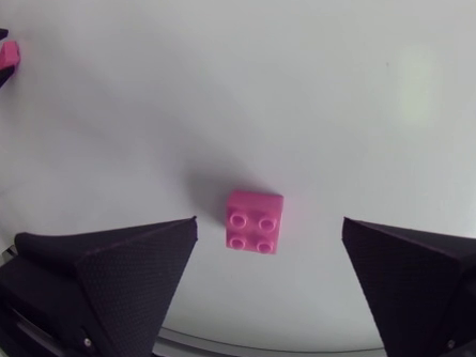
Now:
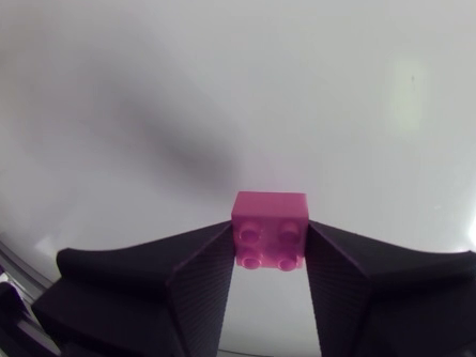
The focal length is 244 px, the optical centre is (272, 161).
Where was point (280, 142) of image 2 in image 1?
[260, 139]
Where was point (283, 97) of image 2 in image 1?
[259, 97]
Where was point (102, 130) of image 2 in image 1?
[104, 138]
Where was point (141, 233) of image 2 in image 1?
hidden
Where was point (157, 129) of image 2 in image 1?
[151, 134]
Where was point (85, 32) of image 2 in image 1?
[83, 51]
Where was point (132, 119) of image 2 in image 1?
[129, 126]
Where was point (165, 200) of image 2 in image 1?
[162, 198]
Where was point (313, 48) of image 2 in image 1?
[284, 48]
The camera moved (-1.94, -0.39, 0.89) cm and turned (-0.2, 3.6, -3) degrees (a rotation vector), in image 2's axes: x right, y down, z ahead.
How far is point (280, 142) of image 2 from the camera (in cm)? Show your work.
Match in image 1: (260, 139)
Lens distortion: small
Corrected for the turn = (260, 139) rotated by (0.2, -3.6, 3) degrees = (246, 137)
Shift in x = 246 − 280 = -34 px
Pixels from centre = 246 − 272 = -26 px
Depth = (focal length × move right − pixels from centre × move ahead) / shift = (244 × (-1.94) − (-26) × 0.89) / (-34) = (-473.36 − (-23.14)) / (-34) = -450.22 / (-34) = 13.2 cm
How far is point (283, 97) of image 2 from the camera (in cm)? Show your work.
Match in image 1: (259, 97)
Lens distortion: small
Corrected for the turn = (259, 97) rotated by (0.2, -3.6, 3) degrees = (247, 95)
Shift in x = 247 − 283 = -36 px
Pixels from centre = 247 − 272 = -25 px
Depth = (focal length × move right − pixels from centre × move ahead) / shift = (244 × (-1.94) − (-25) × 0.89) / (-36) = (-473.36 − (-22.25)) / (-36) = -451.11 / (-36) = 12.5 cm
